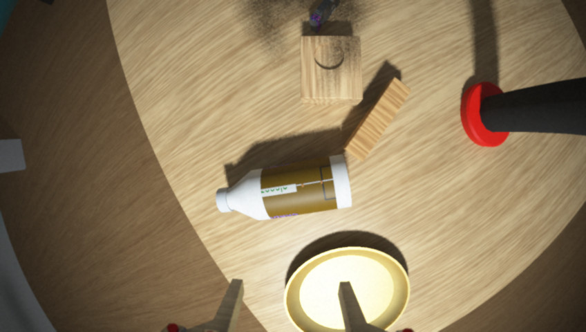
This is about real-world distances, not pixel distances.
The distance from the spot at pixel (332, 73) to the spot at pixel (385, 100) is 2.6 inches.
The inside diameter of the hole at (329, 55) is 1.3 inches.
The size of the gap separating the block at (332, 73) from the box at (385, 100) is 0.6 inches.
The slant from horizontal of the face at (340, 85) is 0 deg.
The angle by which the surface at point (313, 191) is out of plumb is 88 deg.
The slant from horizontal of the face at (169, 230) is 0 deg.
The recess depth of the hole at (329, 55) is 0.2 inches.
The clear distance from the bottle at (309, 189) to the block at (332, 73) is 2.3 inches.
